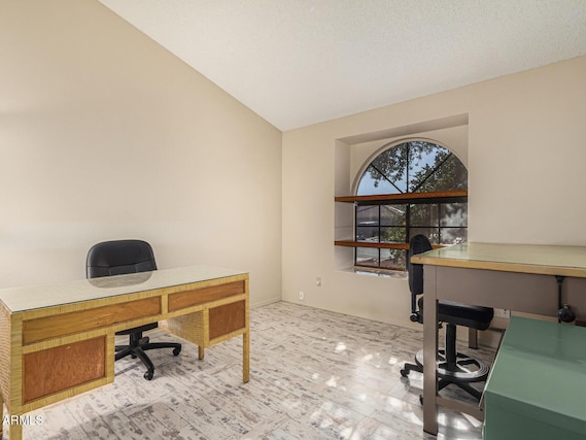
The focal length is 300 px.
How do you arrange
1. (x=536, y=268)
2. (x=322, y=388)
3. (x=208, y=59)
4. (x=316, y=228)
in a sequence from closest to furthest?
(x=536, y=268) < (x=322, y=388) < (x=208, y=59) < (x=316, y=228)

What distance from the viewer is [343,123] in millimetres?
3705

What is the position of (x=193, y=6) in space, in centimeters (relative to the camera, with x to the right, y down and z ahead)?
(-84, -179, 256)

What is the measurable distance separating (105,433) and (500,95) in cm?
375

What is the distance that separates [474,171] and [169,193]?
119 inches

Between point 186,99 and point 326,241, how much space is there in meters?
2.33

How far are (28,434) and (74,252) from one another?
1.35 meters

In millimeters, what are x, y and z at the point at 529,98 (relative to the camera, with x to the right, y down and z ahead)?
(1982, -1015, 2478)

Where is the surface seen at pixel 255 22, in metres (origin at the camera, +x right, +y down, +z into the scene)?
(-0.32, -1.70, 2.60)

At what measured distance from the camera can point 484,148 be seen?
2700mm

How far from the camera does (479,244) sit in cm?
249

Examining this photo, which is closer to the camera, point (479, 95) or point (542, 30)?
point (542, 30)

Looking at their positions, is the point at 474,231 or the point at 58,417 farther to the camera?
the point at 474,231

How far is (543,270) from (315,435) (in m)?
1.39

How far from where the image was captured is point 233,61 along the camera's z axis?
316 centimetres

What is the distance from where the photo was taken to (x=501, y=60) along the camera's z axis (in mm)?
2434

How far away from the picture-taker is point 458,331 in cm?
284

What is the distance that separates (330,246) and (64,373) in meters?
2.90

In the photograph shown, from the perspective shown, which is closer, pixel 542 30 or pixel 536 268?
pixel 536 268

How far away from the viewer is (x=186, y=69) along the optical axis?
336cm

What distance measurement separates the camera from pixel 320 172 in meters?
3.93

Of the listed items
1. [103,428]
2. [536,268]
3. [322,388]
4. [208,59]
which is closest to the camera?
[536,268]

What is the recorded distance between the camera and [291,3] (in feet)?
7.75
